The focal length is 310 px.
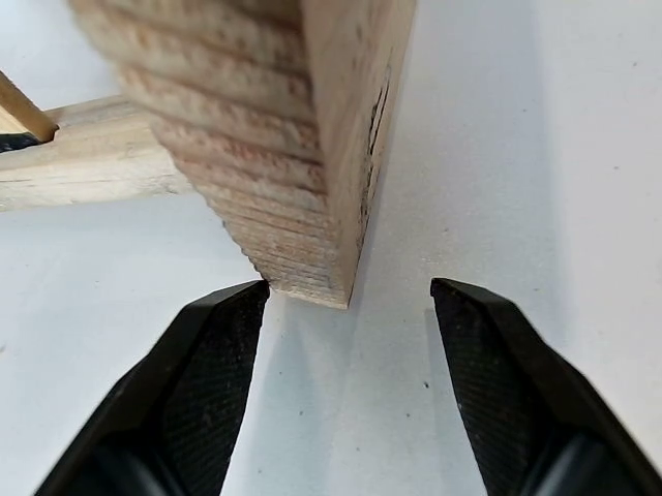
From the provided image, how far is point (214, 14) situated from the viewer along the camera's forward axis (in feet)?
0.12

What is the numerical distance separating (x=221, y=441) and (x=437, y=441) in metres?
0.06

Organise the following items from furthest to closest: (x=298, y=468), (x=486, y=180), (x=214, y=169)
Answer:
1. (x=486, y=180)
2. (x=298, y=468)
3. (x=214, y=169)

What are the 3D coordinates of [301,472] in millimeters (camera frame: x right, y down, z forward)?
(-11, 58, 89)

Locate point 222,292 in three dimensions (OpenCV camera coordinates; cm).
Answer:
(-3.1, 0.6, 8.2)

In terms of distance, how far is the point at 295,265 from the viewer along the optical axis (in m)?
0.09

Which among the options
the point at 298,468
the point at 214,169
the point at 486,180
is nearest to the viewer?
the point at 214,169

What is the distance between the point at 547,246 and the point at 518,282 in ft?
0.06

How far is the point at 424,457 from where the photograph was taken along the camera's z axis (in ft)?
0.29

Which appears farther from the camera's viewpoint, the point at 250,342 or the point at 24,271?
the point at 24,271

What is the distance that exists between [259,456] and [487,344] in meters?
0.07

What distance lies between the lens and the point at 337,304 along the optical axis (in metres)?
0.11

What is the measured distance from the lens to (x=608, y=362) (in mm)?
89

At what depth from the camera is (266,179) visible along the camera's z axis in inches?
2.16

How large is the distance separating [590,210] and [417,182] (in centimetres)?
6.1

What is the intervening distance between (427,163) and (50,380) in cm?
16.3

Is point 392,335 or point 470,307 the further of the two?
point 392,335

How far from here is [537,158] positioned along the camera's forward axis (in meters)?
0.12

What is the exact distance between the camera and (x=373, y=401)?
9.5 cm

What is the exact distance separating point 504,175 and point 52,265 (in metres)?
0.18

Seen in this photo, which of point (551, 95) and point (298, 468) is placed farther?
point (551, 95)

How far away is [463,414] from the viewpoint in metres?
0.08

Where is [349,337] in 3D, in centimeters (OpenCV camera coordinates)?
(0.3, 2.3, 10.5)
